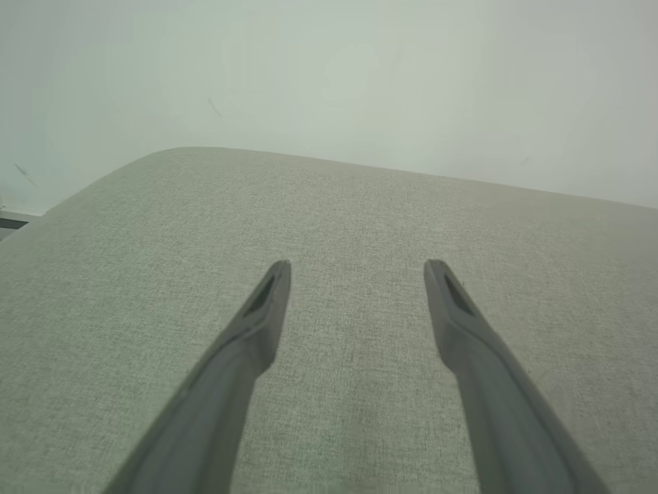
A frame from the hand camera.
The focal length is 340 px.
Q1. What's the depth of the spot at (120, 441) in this frame (metres)? Return JSON.
A1. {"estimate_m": 0.164}

Q2. Looking at this photo, is the spot at (101, 121) or the spot at (591, 298) farther from where the picture was taken? Return JSON.
A2. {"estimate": "spot at (101, 121)"}

Q3. Which is nearer to the camera, would you say: the spot at (178, 234) or the spot at (565, 331)? Return JSON.
A3. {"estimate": "spot at (565, 331)"}

Q4. Calculate the distance from the spot at (565, 331) to the spot at (120, 441). Use metres. Return JSON.
A4. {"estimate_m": 0.279}

Q5. Would you say the spot at (366, 71) sits under 0.31 metres away from the camera? Return JSON.
A5. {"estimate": false}

Q6. Guess how far the spot at (468, 110) is from the lens. Use metres. Return JSON.
A6. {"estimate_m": 0.572}

